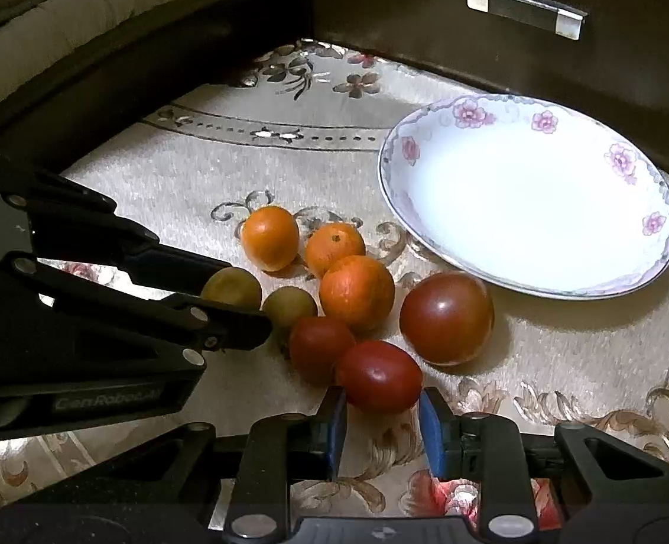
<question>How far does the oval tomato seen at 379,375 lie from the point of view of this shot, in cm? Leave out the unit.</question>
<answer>14</answer>
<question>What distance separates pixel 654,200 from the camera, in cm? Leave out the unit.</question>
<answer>21</answer>
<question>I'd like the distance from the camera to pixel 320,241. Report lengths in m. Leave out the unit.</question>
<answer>0.22</answer>
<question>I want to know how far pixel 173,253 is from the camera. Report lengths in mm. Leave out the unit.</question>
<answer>171</answer>
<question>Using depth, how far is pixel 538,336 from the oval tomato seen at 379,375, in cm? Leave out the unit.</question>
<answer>10</answer>
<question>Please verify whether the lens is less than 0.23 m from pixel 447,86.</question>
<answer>No</answer>
